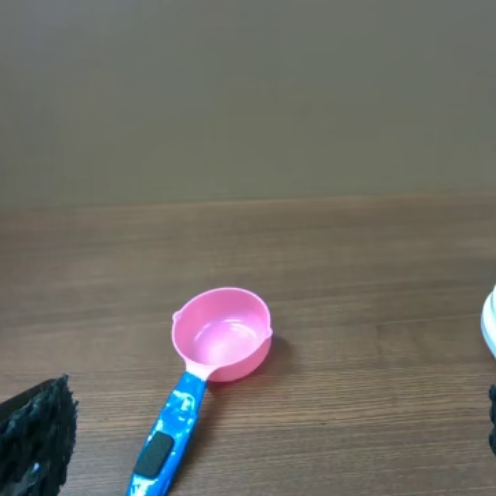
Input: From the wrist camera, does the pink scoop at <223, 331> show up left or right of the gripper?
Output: Left.
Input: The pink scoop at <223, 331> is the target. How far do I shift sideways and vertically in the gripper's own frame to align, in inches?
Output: Left by 2.2 inches, down by 5.7 inches.
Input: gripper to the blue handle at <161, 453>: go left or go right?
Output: Left.
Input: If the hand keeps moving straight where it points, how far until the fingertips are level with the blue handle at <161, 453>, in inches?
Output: 4.4 inches.
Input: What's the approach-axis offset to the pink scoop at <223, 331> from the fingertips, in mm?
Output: 222 millimeters.
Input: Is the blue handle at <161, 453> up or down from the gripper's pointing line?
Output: Down.
